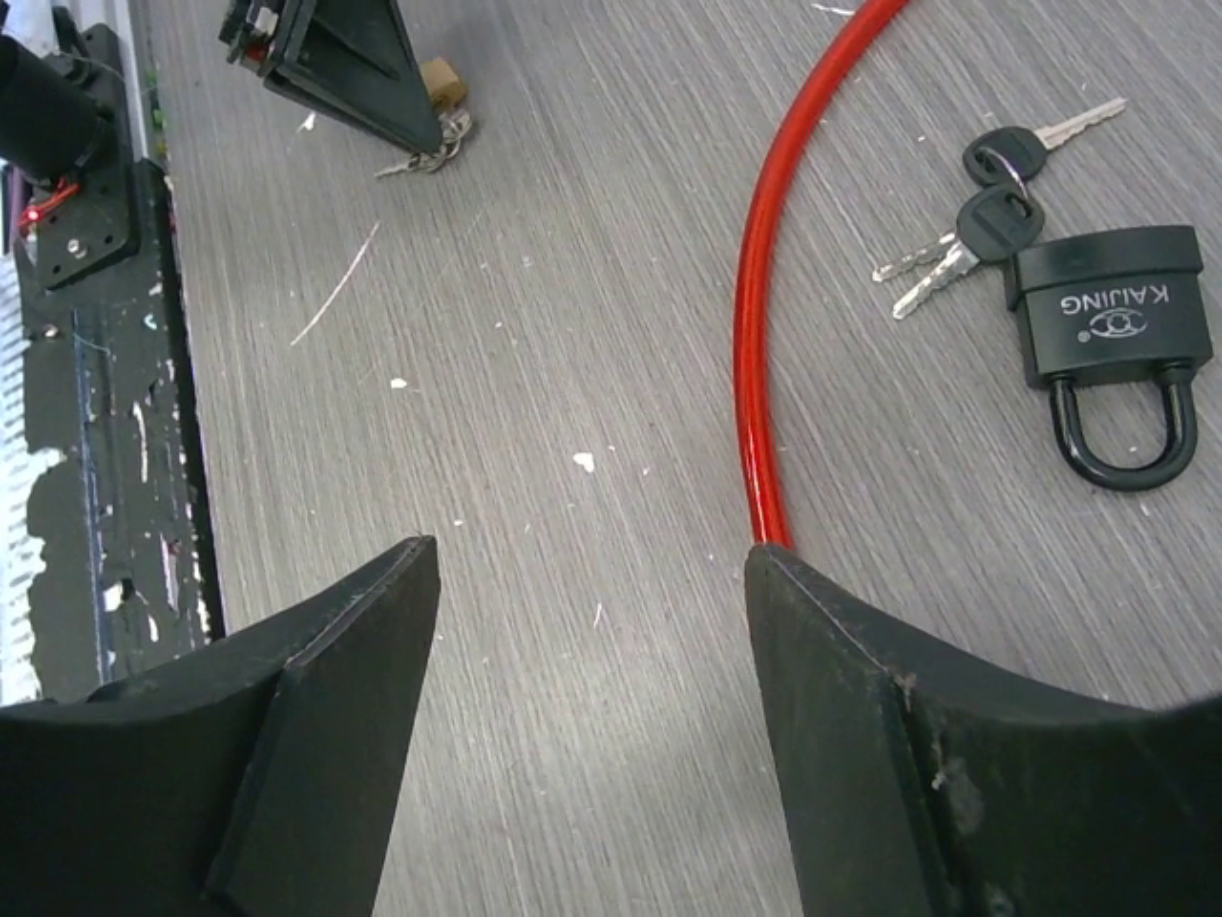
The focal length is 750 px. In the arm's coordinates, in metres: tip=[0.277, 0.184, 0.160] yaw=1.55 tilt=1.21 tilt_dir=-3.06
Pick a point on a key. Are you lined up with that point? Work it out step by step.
Key: pixel (999, 220)
Spot straight below the gripper: (695, 636)
Offset right in the image ≈ 0.125 m
Offset up in the image ≈ 0.148 m
Image right, in the arm's axes = (cos(yaw), sin(yaw)) = (cos(1.55), sin(1.55)) = (0.021, 1.000)
Image up, in the arm's axes = (-sin(yaw), cos(yaw)) = (-1.000, 0.021)
Move = offset right × image right + offset up × image up = 0.125 × (0.021, 1.000) + 0.148 × (-1.000, 0.021) = (-0.145, 0.128) m
Goal = tip + move = (0.277, 0.184) + (-0.145, 0.128) = (0.132, 0.312) m
Distance to move = √((-0.145)² + 0.128²) = 0.193 m
Lined up (within 0.02 m)? 0.193 ≥ 0.02, so no
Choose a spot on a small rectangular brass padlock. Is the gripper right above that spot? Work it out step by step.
Small rectangular brass padlock: pixel (1104, 304)
Spot straight below the gripper: (695, 636)
Offset right in the image ≈ 0.148 m
Offset up in the image ≈ 0.101 m
Image right, in the arm's axes = (cos(yaw), sin(yaw)) = (cos(1.55), sin(1.55)) = (0.021, 1.000)
Image up, in the arm's axes = (-sin(yaw), cos(yaw)) = (-1.000, 0.021)
Move = offset right × image right + offset up × image up = 0.148 × (0.021, 1.000) + 0.101 × (-1.000, 0.021) = (-0.098, 0.150) m
Goal = tip + move = (0.277, 0.184) + (-0.098, 0.150) = (0.179, 0.334) m
Distance to move = √((-0.098)² + 0.150²) = 0.179 m
Lined up (within 0.02 m)? 0.179 ≥ 0.02, so no
